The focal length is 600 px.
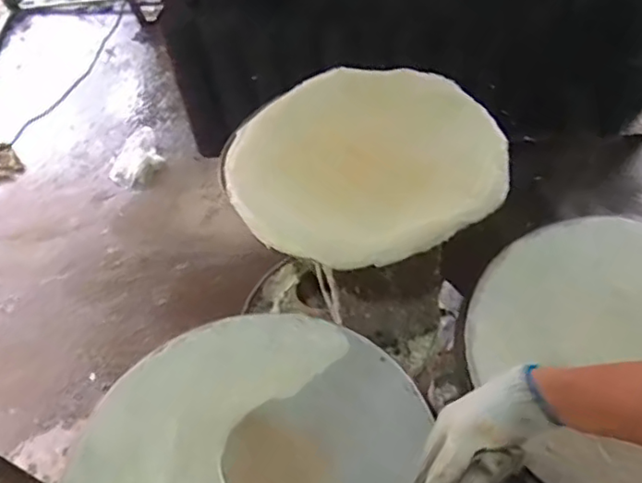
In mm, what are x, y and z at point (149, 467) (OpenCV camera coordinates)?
(-177, 237, 637)

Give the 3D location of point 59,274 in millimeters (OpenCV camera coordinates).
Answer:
(-818, 106, 1971)

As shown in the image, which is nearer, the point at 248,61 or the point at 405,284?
the point at 405,284

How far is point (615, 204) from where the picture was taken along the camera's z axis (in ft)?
6.33

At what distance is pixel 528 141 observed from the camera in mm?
1832

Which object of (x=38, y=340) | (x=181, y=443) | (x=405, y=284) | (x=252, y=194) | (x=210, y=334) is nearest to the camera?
(x=181, y=443)

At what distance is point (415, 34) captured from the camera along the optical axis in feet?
5.60

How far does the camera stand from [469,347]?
672 millimetres

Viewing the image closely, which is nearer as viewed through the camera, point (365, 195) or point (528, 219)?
point (365, 195)

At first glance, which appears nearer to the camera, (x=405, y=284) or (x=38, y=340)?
(x=405, y=284)

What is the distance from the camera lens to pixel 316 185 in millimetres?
839

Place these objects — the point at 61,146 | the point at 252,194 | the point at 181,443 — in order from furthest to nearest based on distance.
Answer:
1. the point at 61,146
2. the point at 252,194
3. the point at 181,443

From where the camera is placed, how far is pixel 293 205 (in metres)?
0.80

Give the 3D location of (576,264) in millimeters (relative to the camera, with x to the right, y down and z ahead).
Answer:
(328, 29, 734)

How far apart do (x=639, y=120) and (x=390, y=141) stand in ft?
4.56

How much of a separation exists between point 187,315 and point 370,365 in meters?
1.28

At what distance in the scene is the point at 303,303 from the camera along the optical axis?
1238 mm

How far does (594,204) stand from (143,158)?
1.57m

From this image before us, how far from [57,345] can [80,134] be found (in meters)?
0.90

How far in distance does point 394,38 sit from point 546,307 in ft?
4.06

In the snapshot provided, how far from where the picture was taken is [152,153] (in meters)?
2.23

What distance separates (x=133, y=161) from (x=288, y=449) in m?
1.77

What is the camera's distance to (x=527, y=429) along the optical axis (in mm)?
513
